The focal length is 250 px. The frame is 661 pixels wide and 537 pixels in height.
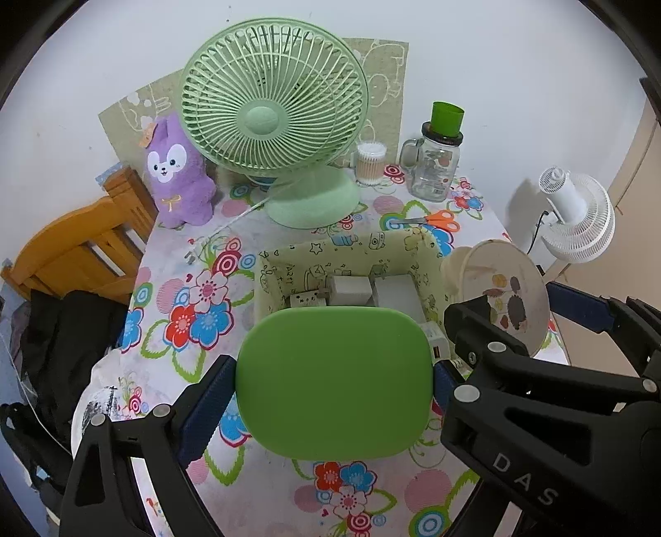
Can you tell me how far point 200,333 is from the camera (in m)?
0.326

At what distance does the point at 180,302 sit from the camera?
353 mm

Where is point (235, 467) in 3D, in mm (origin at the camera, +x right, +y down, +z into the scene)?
(-118, 216, 234)

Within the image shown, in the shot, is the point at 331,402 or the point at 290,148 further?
the point at 290,148

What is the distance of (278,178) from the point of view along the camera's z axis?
0.460 meters

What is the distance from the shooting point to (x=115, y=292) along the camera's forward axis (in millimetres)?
646

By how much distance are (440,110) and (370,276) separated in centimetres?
28.8

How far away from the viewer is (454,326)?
0.366ft

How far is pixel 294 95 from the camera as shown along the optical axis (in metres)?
0.189

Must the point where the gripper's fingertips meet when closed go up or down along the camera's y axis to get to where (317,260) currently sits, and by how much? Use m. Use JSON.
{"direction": "up", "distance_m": 0.065}

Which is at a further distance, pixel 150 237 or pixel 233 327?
pixel 150 237

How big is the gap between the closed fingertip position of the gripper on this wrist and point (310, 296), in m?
0.189

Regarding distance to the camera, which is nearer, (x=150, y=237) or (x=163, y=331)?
(x=163, y=331)

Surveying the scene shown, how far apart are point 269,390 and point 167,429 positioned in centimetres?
5.1

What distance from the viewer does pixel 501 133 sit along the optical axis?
0.449 meters

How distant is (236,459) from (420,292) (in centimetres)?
30.8

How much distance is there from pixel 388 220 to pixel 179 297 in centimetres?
37.5

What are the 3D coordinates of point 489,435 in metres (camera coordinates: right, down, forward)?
(0.041, 0.038, 0.049)

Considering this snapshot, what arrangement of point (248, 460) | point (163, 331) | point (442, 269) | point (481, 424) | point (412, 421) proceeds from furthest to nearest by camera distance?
1. point (163, 331)
2. point (248, 460)
3. point (442, 269)
4. point (412, 421)
5. point (481, 424)

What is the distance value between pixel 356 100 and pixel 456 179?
1.229ft

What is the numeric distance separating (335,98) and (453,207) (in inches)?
13.17

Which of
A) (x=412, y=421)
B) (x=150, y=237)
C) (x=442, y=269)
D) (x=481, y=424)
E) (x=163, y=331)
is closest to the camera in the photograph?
(x=481, y=424)

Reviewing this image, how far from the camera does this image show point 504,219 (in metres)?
0.741

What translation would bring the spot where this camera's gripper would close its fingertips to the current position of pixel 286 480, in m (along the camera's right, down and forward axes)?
(-0.053, 0.186, 0.097)

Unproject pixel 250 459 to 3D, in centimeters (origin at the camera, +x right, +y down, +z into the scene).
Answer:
(-9.7, 20.2, 24.0)

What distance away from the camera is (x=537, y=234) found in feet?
1.856

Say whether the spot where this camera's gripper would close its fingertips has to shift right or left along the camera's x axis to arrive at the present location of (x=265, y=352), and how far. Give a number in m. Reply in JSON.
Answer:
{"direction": "left", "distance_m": 0.030}
